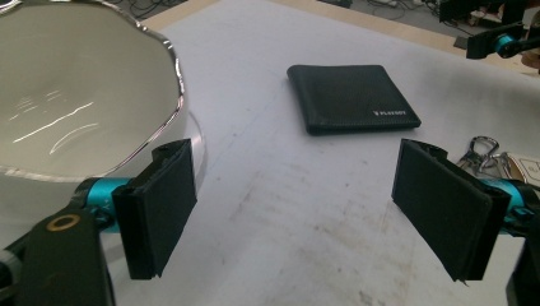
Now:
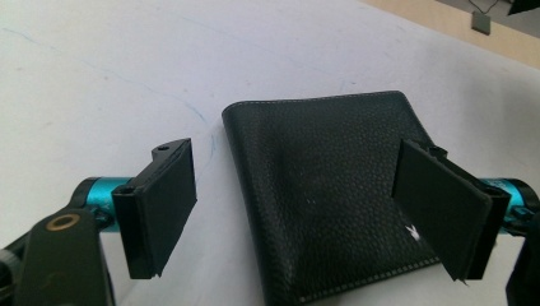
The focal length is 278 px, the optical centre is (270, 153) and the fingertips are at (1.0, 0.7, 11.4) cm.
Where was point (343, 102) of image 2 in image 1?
[350, 70]
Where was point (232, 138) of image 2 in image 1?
[294, 84]
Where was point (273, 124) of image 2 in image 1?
[313, 75]
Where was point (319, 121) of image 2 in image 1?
[336, 77]
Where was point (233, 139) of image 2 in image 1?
[294, 85]
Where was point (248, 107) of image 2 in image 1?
[301, 68]
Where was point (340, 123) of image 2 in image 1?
[348, 80]
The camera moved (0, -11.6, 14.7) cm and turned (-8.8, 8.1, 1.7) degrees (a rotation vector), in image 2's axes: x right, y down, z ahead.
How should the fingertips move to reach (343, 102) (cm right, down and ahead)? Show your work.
Match in image 1: (350, 70)
Lens distortion: small
Without the rotation = (350, 70) rotated by (8.8, -8.1, -1.7) degrees = (309, 22)
Disparity in y = 22 − 102 = -80 px
Pixels from centre = 22 − 153 = -131 px
Depth = (focal length × move down − pixels from centre × move ahead) ÷ disparity = (278 × (-11.6) − (-131) × 14.7) ÷ (-80) = (-3224.8 − (-1925.7)) ÷ (-80) = -1299.1 ÷ (-80) = 16.2 cm
Right of the camera = (x − centre x) × depth ÷ focal length = (343 − 270) × 16.2 ÷ 278 = 4.3 cm
Down from the camera = (y − centre y) × depth ÷ focal length = (102 − 153) × 16.2 ÷ 278 = -3.0 cm
From the fingertips = (right, down, depth) − fingertips = (4.3, -3.0, 16.2) − (1.0, 0.7, 11.4) = (3.3, -3.7, 4.8) cm
Between the fingers? no
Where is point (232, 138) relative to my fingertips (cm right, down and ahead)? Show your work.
Match in image 1: (294, 84)
Lens distortion: small
Without the rotation = (294, 84) rotated by (8.8, -8.1, -1.7) degrees = (252, 36)
Disparity in y = 36 − 138 = -102 px
Pixels from centre = 36 − 153 = -117 px
Depth = (focal length × move down − pixels from centre × move ahead) ÷ disparity = (278 × (-11.6) − (-117) × 14.7) ÷ (-102) = (-3224.8 − (-1719.9)) ÷ (-102) = -1504.9 ÷ (-102) = 14.8 cm
Right of the camera = (x − centre x) × depth ÷ focal length = (232 − 270) × 14.8 ÷ 278 = -2.0 cm
Down from the camera = (y − centre y) × depth ÷ focal length = (138 − 153) × 14.8 ÷ 278 = -0.8 cm
From the fingertips = (right, down, depth) − fingertips = (-2.0, -0.8, 14.8) − (1.0, 0.7, 11.4) = (-3.0, -1.5, 3.4) cm
Between the fingers? no
